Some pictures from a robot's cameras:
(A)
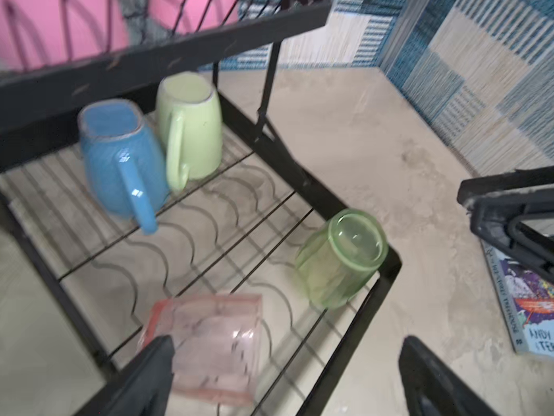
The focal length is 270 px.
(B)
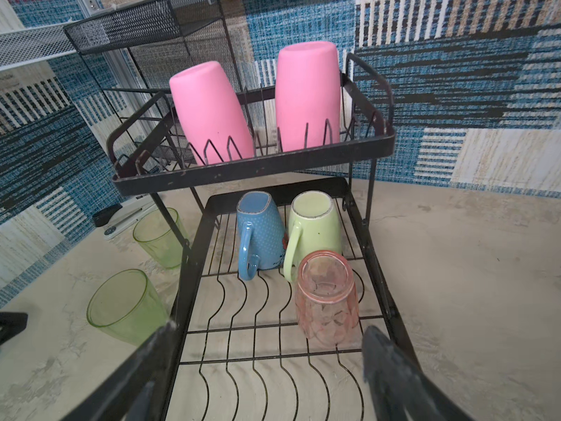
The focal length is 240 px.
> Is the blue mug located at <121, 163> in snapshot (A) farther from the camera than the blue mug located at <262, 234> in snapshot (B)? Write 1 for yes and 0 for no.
0
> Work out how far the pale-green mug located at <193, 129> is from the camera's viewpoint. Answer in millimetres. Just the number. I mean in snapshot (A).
300
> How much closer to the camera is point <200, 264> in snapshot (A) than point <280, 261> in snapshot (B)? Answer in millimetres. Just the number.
86
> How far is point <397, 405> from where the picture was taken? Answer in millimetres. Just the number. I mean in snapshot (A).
303
